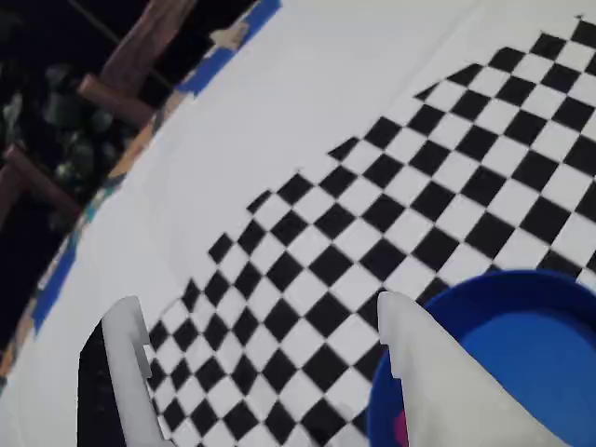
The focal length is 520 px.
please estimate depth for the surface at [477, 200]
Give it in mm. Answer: 241
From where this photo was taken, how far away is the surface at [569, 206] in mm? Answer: 209
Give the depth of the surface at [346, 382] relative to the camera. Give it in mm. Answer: 230
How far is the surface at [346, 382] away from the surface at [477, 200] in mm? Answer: 107
